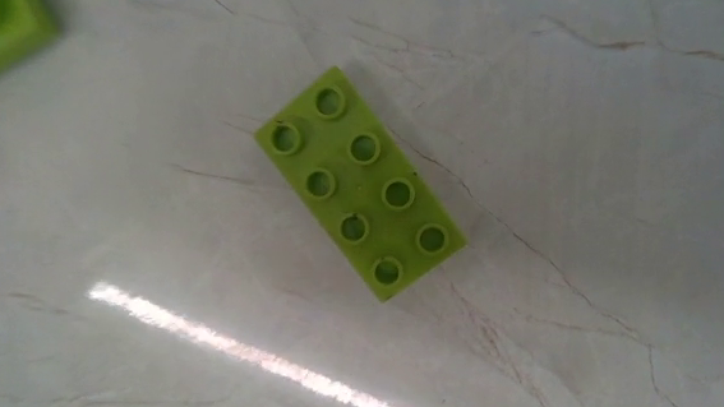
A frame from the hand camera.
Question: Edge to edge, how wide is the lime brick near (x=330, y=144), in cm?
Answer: 3.1 cm

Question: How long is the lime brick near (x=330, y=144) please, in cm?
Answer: 6.2 cm

